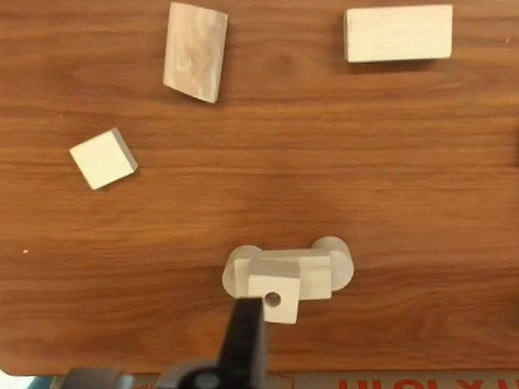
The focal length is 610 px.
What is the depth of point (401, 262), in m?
0.431
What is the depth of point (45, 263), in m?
0.426
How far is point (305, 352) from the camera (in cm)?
45.2
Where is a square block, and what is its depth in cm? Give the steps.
Position in the image: (105, 159)
Edge pixels: (81, 171), (127, 147)
Apparent size = sqrt((127 - 81)^2 + (171 - 147)^2) = 52 px
Actual size ≈ 3.4 cm
Distance = focal length * actual size / apparent size = 610 * 3.4 / 52 = 39.9 cm
